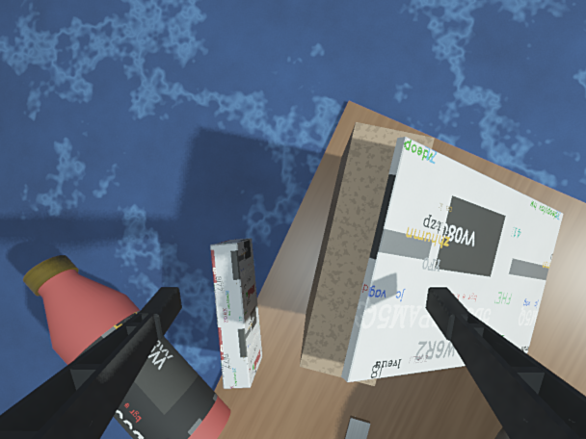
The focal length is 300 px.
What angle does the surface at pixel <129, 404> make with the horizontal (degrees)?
5°
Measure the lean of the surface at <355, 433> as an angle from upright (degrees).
90°
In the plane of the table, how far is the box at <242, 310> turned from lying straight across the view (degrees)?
85°
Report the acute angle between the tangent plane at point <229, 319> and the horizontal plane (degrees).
0°
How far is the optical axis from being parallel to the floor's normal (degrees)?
5°
